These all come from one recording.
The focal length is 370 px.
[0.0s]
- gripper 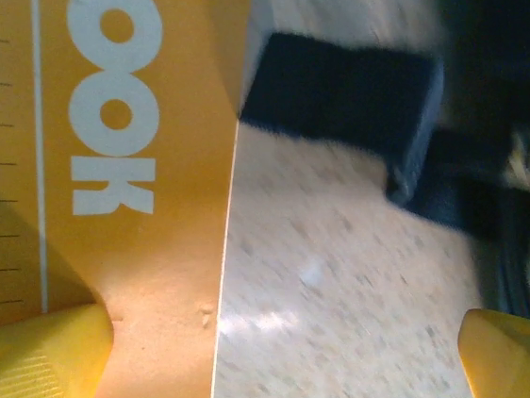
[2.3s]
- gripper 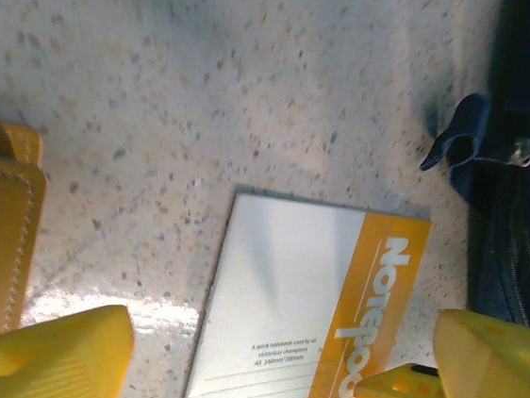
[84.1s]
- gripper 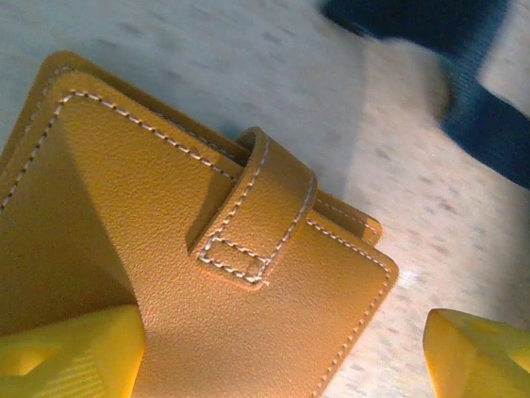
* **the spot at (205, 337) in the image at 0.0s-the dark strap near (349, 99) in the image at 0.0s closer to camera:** dark strap near (349, 99) in the image at 0.0s
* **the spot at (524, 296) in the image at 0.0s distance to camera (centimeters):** 12
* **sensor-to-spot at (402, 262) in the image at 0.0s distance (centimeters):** 13
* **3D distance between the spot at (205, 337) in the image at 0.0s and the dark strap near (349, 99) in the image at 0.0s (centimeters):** 8
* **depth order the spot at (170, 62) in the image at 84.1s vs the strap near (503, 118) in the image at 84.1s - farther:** strap near (503, 118) in the image at 84.1s
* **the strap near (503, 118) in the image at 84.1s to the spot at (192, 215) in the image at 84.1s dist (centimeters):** 13
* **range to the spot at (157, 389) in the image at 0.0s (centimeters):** 11
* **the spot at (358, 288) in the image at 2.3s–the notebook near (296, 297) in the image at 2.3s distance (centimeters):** 4
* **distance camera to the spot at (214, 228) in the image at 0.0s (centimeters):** 10
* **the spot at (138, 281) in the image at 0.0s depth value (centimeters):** 10
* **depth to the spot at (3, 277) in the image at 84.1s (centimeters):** 8
